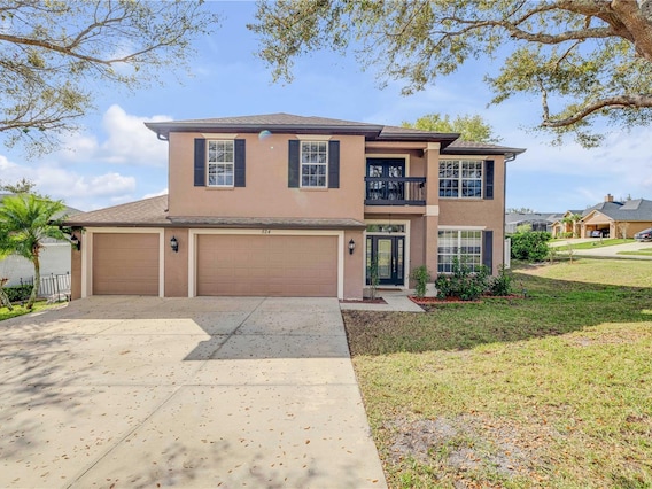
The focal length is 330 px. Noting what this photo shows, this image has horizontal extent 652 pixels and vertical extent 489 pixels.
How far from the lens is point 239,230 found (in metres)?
11.1

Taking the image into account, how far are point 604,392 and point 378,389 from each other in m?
2.90

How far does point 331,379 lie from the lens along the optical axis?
490 centimetres

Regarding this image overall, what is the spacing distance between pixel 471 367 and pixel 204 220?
8.90m

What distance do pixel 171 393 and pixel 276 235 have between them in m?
7.12

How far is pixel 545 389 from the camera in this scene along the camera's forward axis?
436 centimetres

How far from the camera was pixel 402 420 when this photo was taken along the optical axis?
3.71 meters

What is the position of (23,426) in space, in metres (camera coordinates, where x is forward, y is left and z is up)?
(3.78, 3.45, -2.08)

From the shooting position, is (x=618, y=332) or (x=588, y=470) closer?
(x=588, y=470)

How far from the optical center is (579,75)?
998 centimetres

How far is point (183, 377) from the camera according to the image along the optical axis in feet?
16.5

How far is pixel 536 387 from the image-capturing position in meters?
4.44

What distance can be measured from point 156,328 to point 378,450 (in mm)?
6230

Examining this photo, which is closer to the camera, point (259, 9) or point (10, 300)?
point (259, 9)

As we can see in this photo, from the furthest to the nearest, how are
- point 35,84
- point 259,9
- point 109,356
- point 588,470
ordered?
point 35,84 → point 259,9 → point 109,356 → point 588,470

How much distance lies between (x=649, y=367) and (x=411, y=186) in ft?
29.7

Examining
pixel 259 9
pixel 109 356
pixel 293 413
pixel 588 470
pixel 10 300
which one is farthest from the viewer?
pixel 10 300

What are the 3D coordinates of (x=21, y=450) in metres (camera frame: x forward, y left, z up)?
(3.36, 3.09, -2.09)

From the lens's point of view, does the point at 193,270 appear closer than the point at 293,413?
No

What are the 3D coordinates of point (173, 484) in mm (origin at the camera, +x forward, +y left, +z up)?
(2852, 1316, -2080)

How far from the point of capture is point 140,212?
39.1 ft

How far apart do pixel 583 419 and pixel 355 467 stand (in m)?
2.68

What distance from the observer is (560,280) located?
47.1 ft
